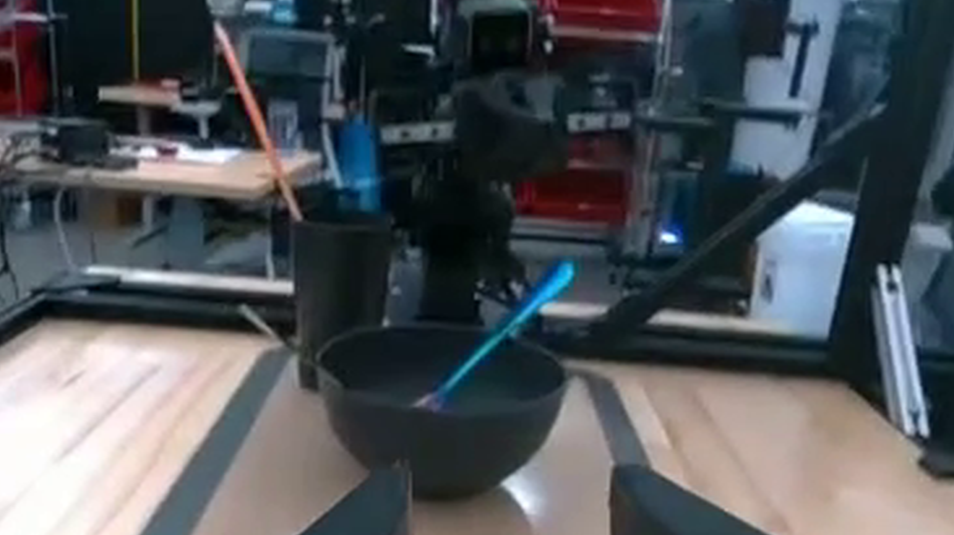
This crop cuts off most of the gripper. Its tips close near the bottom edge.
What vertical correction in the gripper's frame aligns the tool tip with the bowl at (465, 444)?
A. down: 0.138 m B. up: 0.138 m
A

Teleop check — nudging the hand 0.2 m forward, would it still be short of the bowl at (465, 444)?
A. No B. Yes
B

